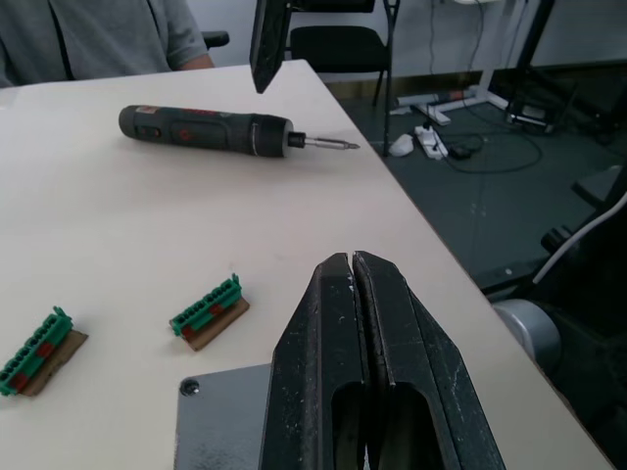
farther of point [579, 239] and the small square grey cast-metal lid located at [220, 416]	point [579, 239]
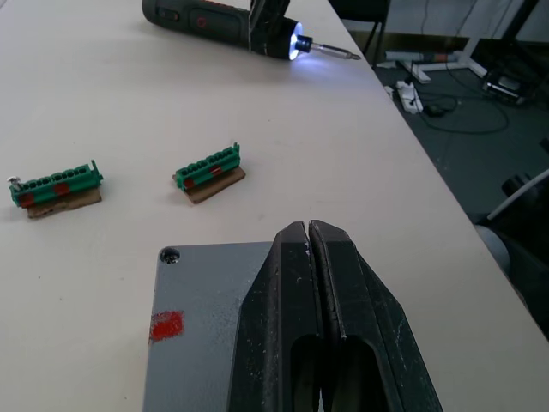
farther of the lid located at [198, 318] and point [361, 63]	point [361, 63]
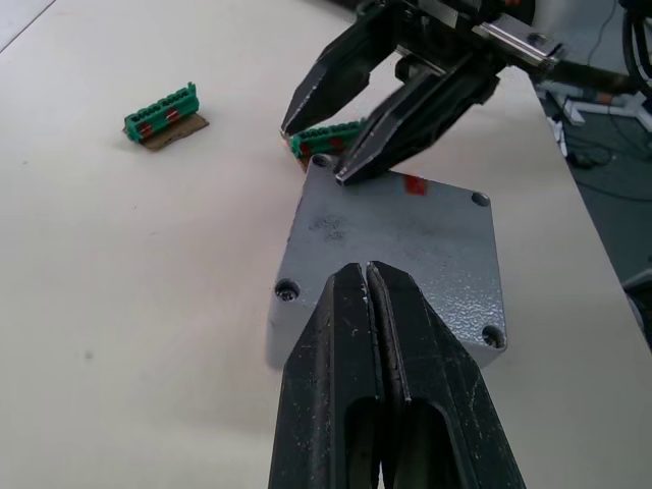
farther of point [359, 26] and the lid located at [397, 233]	point [359, 26]
